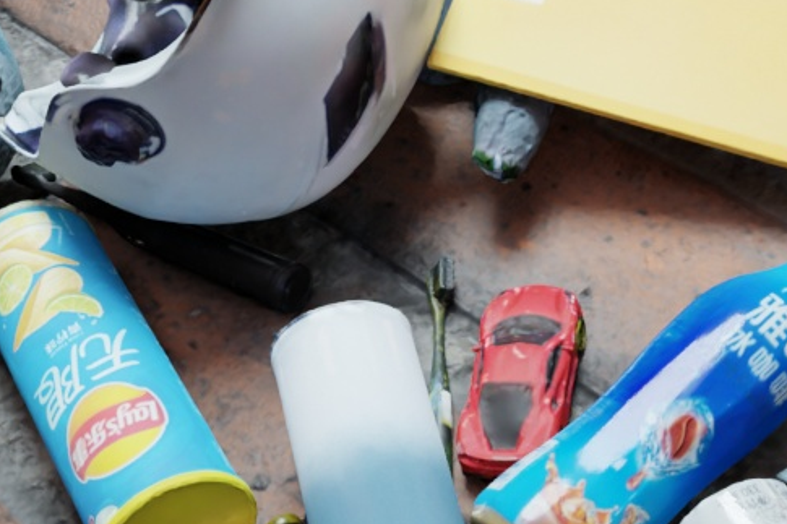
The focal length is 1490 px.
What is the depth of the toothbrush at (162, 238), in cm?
78.7
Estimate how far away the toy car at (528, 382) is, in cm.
67.8
